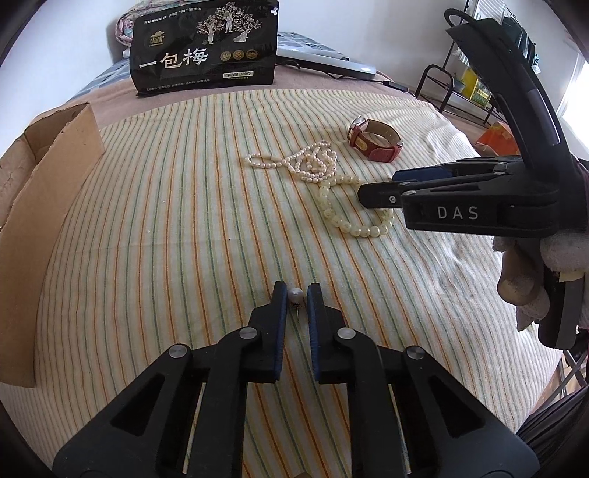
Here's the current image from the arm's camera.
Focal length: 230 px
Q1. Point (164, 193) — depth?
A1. 5.8 in

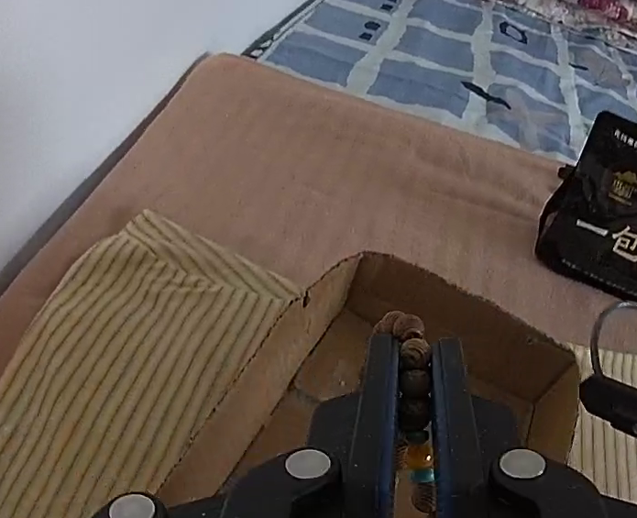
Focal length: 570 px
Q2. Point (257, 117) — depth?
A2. 21.6 in

